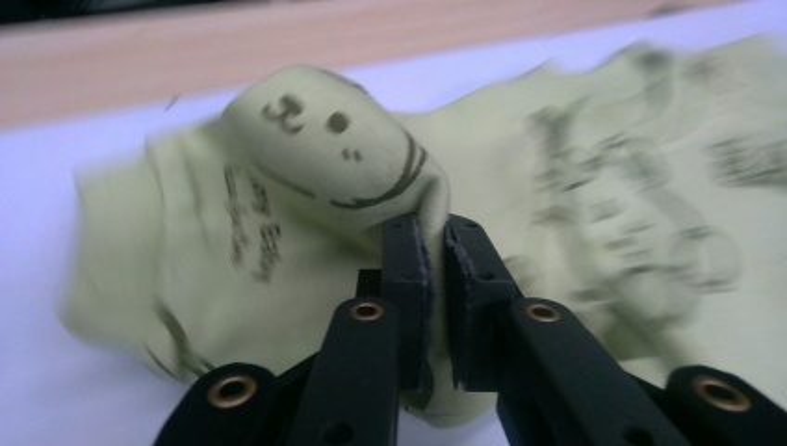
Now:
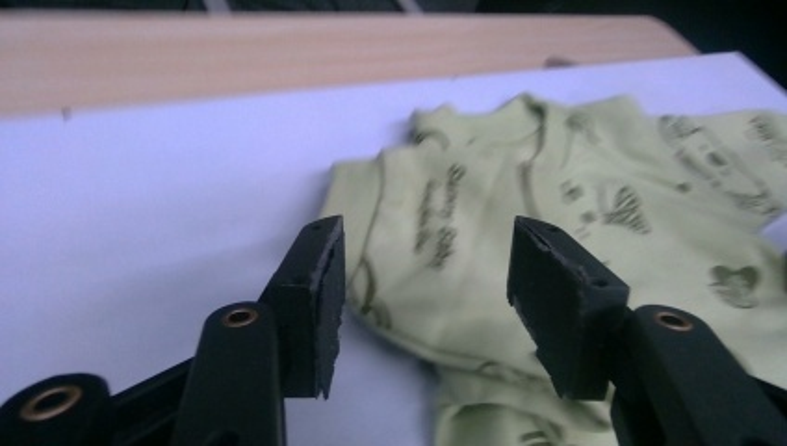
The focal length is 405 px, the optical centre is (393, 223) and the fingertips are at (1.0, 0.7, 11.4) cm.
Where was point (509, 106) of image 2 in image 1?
[615, 61]
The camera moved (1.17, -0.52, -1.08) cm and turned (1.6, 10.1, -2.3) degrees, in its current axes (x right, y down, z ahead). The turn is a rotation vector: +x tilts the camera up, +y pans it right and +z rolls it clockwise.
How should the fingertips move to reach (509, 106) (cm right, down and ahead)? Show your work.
Match in image 1: (615, 61)
Lens distortion: small, but the parallax is too slight for a reliable depth
Depth ~ 24.4 cm
Right of the camera = (x - centre x) * depth / focal length = (509 - 393) * 24.4 / 405 = 7.0 cm
Down from the camera = (y - centre y) * depth / focal length = (106 - 223) * 24.4 / 405 = -7.0 cm
Offset = (right, down, depth) - fingertips = (7.0, -7.0, 24.4) - (1.0, 0.7, 11.4) = (6.0, -7.7, 13.0) cm
If I closed now, would that point be between the fingertips? no
